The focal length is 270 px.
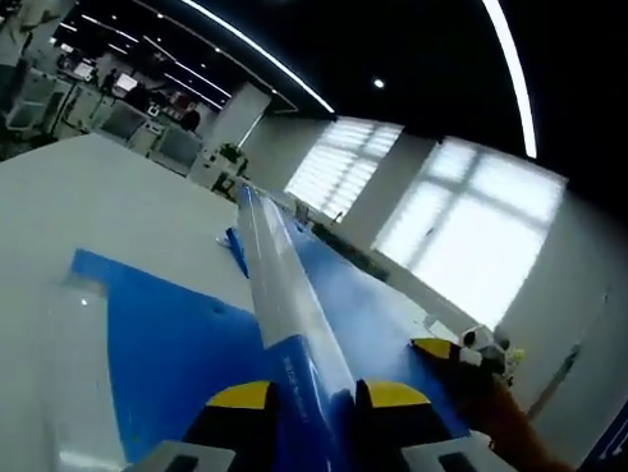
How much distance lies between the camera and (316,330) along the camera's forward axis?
0.422ft

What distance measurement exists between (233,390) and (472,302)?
2600 mm

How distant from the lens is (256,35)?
10.835ft

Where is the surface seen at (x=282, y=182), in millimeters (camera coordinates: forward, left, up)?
(5262, 634, 1065)

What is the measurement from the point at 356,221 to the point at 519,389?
2786 mm

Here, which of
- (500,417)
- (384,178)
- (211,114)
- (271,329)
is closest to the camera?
(271,329)

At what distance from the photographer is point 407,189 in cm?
321.2

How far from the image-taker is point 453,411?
0.839 feet

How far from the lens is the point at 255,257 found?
0.166 meters

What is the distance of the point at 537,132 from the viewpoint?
1.801 m

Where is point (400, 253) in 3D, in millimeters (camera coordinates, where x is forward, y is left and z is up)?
(2924, -976, -194)

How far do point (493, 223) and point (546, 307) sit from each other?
3.333ft

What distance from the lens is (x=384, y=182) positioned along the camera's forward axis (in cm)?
351.9

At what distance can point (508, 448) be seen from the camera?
21.0 centimetres

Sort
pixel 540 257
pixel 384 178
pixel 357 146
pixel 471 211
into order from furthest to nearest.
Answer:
pixel 357 146 > pixel 384 178 > pixel 471 211 > pixel 540 257

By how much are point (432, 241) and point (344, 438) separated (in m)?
2.918

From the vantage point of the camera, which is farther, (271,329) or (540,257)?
(540,257)

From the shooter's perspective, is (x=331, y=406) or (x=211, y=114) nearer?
(x=331, y=406)

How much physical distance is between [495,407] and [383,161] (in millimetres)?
3746

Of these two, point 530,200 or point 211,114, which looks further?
point 211,114

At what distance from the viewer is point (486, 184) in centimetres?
247.9

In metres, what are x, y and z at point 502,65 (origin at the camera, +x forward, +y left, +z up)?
(1.647, -1.686, 1.607)

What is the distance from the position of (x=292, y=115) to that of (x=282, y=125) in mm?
408
